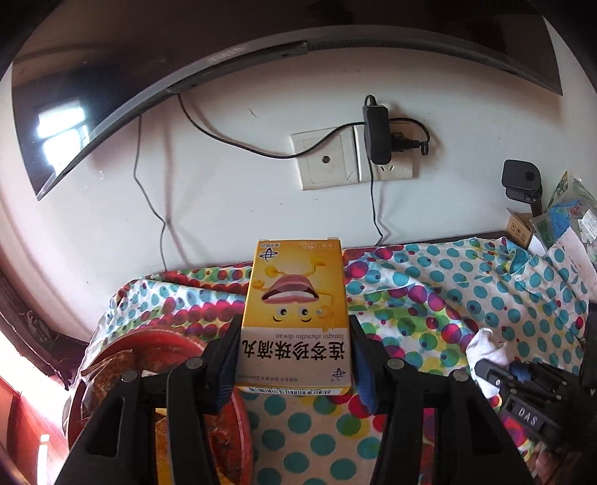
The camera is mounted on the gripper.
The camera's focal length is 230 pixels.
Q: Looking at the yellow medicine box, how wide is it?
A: Probably around 48 mm.
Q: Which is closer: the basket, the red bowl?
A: It looks like the red bowl is nearer.
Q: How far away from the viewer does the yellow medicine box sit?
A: That's 102 mm.
